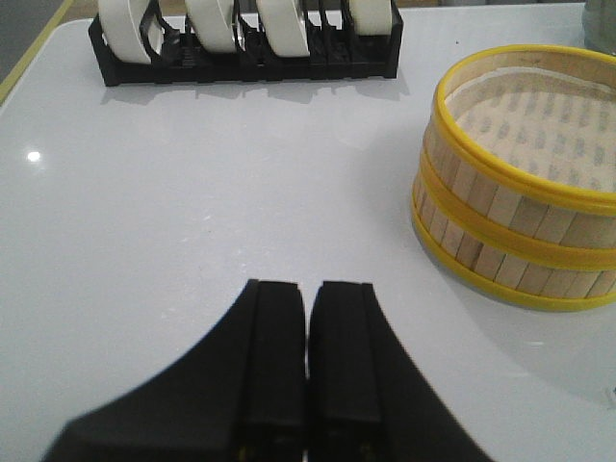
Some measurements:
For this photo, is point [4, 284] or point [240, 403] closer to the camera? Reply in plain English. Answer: For point [4, 284] versus point [240, 403], closer to the camera is point [240, 403].
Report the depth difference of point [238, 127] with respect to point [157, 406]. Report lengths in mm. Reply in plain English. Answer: Measured from the camera, point [238, 127] sits behind point [157, 406] by 520mm.
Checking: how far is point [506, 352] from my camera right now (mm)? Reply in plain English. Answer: Relative to the camera, point [506, 352] sits at a depth of 371mm.
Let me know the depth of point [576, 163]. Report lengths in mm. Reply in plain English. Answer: The image puts point [576, 163] at a depth of 393mm.
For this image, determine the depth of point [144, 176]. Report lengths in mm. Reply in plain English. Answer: The camera sees point [144, 176] at a depth of 520mm.
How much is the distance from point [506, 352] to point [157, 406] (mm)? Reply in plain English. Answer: Going straight from point [506, 352] to point [157, 406] covers 361mm.
